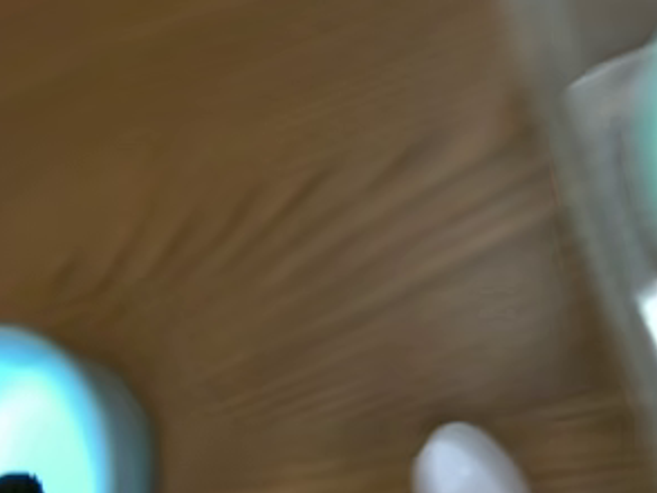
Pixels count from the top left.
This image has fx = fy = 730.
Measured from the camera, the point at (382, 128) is 31 cm away.
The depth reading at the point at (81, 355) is 34 cm.
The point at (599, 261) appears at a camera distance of 27 cm.
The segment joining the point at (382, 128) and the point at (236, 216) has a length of 7 cm.
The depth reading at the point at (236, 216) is 32 cm.
